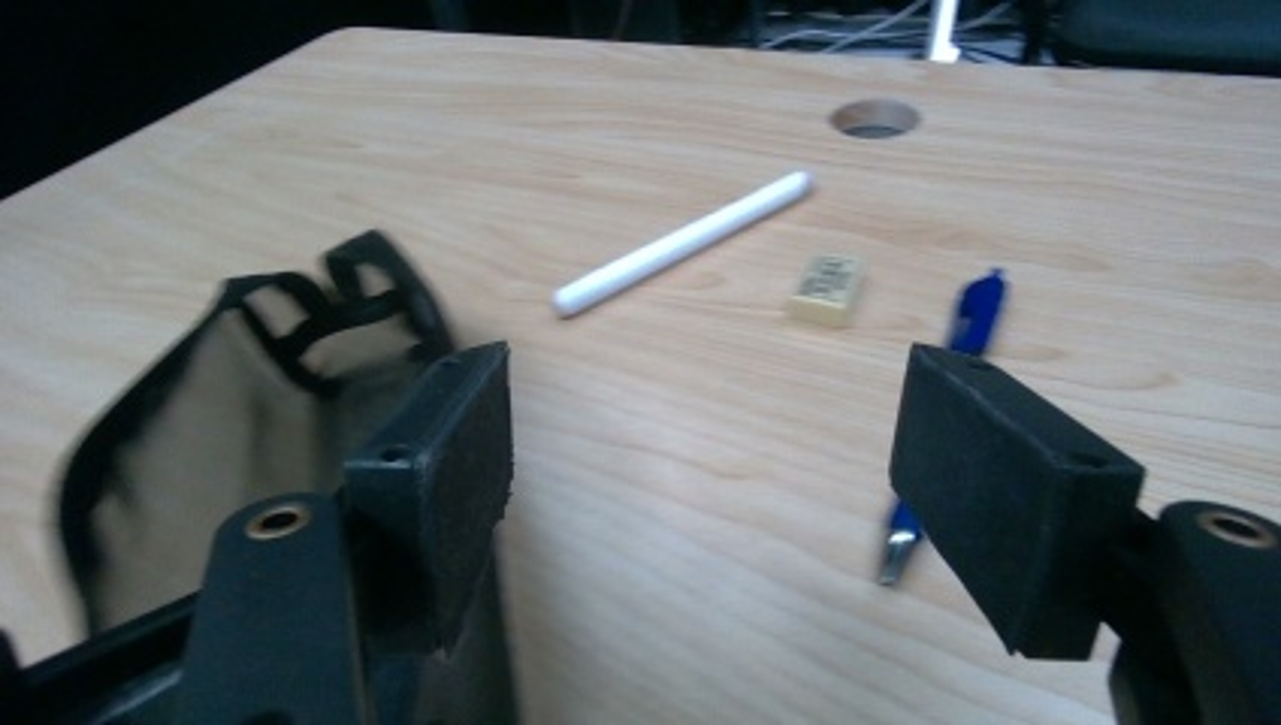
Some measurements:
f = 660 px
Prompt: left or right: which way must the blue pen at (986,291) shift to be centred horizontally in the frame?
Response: left

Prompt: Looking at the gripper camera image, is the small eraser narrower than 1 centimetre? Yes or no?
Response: no

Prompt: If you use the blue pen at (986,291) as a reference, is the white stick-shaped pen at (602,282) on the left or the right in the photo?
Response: left

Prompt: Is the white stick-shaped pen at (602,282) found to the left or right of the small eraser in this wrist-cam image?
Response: left

